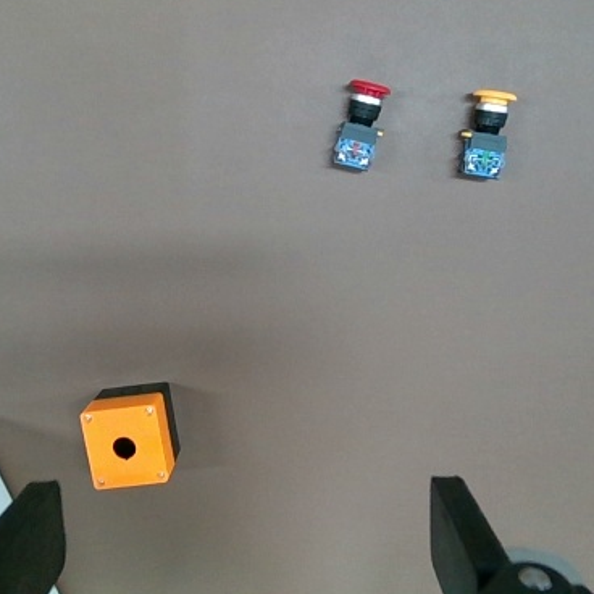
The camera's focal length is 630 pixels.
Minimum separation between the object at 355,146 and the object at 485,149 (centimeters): 7.6
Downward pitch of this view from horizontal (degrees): 77
